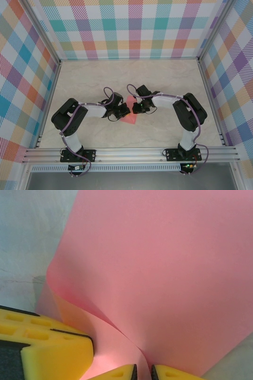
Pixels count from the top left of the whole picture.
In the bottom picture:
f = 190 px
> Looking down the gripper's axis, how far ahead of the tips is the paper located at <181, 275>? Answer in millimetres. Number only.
6
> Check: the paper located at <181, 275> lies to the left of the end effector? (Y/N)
N.
